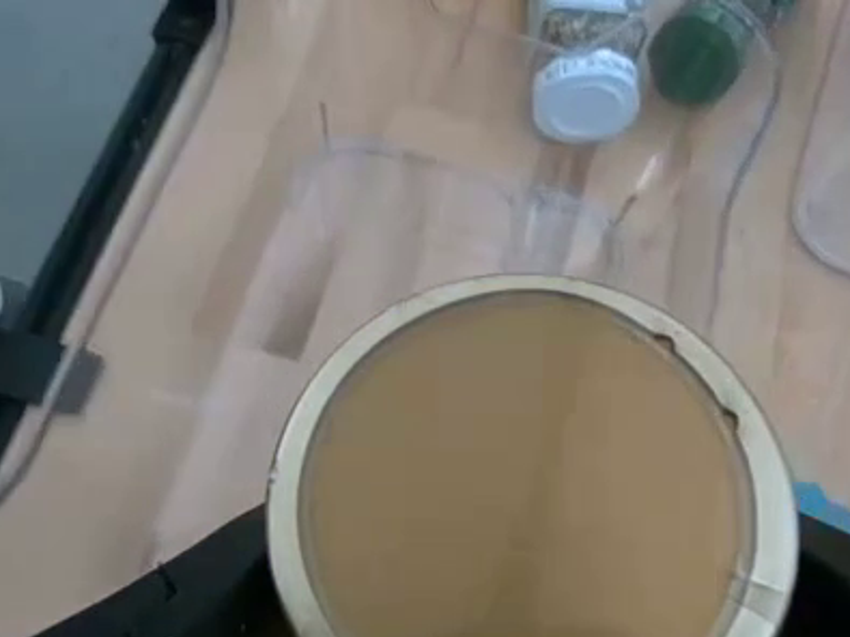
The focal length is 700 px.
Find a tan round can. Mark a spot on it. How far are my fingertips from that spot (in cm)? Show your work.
Where the fingertips would meet: at (510, 509), depth ≈ 10.9 cm
Tan round can: at (530, 506), depth ≈ 8.0 cm
Forward = object depth - fingertip depth = 8.0 - 10.9 = -2.9 cm
Right of the fingertips ≈ 0.0 cm
Down from the fingertips ≈ -0.5 cm
Distance = sqrt(forward^2 + right^2 + down^2) = sqrt((-2.9)^2 + 0.0^2 + (-0.5)^2) = 2.9 cm
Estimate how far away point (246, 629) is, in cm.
7.3
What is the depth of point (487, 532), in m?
0.079
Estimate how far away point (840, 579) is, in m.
0.072
